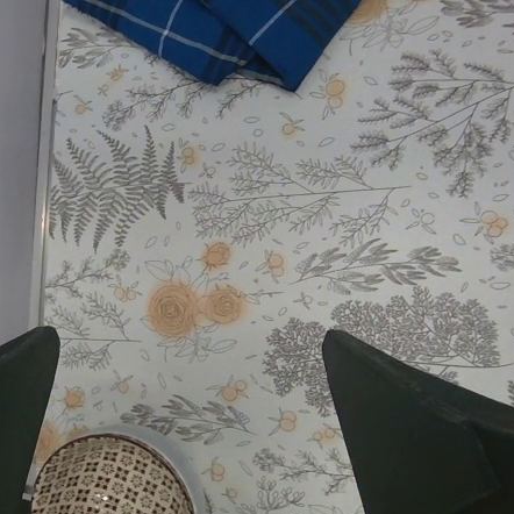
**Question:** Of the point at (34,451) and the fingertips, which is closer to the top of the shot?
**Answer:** The fingertips are closer to the top edge than the point at (34,451).

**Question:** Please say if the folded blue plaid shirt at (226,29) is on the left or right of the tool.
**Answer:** Easy: right.

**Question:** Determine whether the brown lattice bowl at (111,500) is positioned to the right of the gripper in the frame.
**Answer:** No

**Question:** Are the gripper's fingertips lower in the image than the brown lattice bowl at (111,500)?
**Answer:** No.

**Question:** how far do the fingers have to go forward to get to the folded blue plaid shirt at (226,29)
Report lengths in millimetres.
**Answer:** About 273 mm.

